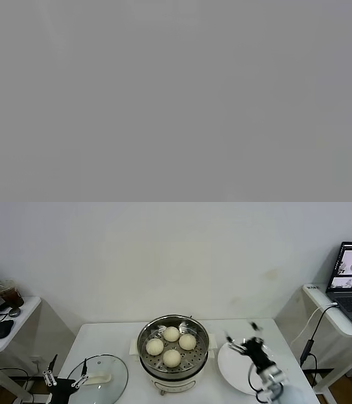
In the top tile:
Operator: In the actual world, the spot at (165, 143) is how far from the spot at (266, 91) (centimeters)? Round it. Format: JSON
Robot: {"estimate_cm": 19}
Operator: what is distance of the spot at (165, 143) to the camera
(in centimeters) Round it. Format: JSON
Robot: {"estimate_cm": 64}
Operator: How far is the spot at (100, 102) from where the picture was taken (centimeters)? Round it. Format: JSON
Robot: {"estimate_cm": 65}
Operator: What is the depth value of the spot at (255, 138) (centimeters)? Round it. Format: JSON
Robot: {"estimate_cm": 64}
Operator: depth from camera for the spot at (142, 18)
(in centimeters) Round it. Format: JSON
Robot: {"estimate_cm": 66}
